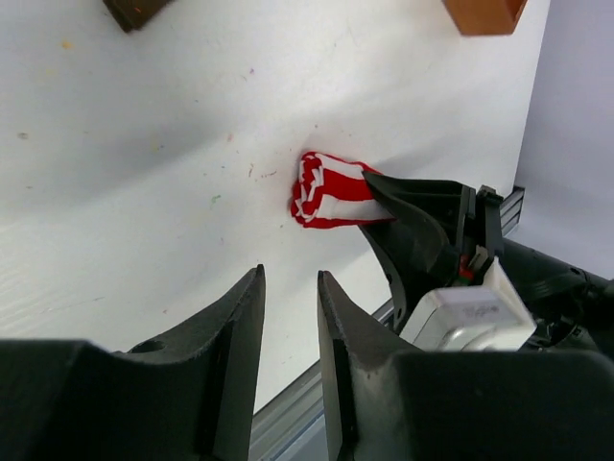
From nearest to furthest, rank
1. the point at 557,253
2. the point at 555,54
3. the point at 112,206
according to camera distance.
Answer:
1. the point at 112,206
2. the point at 555,54
3. the point at 557,253

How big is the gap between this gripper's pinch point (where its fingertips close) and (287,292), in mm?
171

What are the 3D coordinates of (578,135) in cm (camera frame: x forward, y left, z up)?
(55.4, -40.8, 14.5)

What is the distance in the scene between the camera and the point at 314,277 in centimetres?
33.5

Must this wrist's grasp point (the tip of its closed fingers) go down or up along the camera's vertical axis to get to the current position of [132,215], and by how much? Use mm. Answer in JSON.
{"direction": "up", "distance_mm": 27}

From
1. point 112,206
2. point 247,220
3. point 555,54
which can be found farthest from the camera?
point 555,54

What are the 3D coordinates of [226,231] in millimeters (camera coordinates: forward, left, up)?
(253, 53, 1)

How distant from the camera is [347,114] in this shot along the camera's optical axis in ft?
0.961

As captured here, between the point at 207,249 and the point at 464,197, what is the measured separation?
0.579ft

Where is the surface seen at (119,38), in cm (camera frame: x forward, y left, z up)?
(17.2, 8.6, 9.0)

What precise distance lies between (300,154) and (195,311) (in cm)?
13.4

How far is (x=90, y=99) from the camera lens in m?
0.173

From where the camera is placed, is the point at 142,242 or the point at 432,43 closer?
the point at 142,242

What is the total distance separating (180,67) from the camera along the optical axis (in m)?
0.196

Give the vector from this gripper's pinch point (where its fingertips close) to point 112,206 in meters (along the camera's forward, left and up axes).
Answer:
(0.047, 0.095, 0.032)

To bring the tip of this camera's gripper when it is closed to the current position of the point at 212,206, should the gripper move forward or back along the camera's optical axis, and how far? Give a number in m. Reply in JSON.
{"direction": "forward", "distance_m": 0.089}

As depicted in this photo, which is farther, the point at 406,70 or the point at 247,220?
the point at 406,70

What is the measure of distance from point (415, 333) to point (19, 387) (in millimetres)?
161

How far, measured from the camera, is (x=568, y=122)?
556 mm

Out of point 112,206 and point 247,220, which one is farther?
point 247,220

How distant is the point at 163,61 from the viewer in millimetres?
189

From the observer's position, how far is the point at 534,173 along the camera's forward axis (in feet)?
2.067

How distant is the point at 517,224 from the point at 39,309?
73.9 centimetres

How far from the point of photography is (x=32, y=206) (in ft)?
0.563

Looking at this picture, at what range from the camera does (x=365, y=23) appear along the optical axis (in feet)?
0.895

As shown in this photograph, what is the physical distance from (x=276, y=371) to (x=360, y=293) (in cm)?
11.9

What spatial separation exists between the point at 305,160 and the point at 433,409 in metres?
0.244
